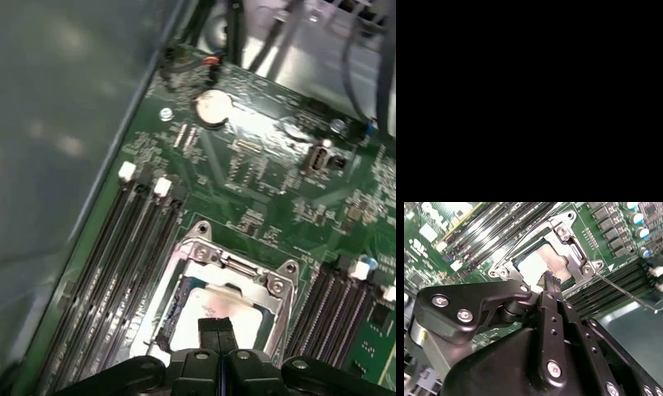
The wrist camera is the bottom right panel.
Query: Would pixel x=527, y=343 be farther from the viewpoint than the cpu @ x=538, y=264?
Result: no
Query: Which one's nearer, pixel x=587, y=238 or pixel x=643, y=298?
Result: pixel x=587, y=238
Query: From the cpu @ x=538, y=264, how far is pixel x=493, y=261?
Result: 4.6 cm
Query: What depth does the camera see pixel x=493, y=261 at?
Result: 17.5 cm
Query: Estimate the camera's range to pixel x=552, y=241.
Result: 15.4 cm
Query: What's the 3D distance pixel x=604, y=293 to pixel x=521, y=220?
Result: 11.5 cm
